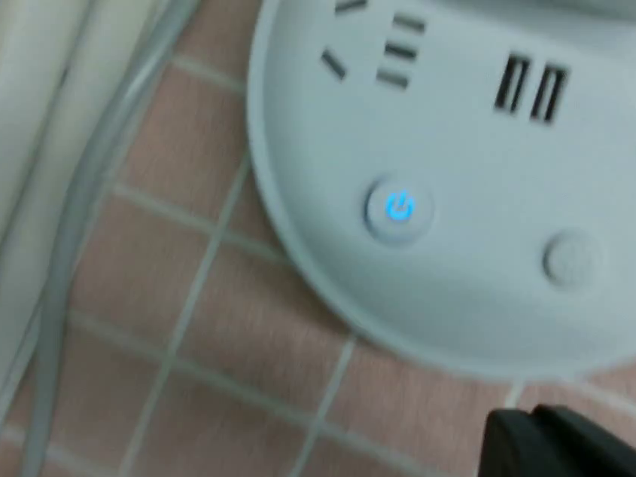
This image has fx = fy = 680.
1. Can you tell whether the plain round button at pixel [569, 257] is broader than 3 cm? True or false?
false
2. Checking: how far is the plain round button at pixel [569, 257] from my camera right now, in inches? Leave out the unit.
6.5
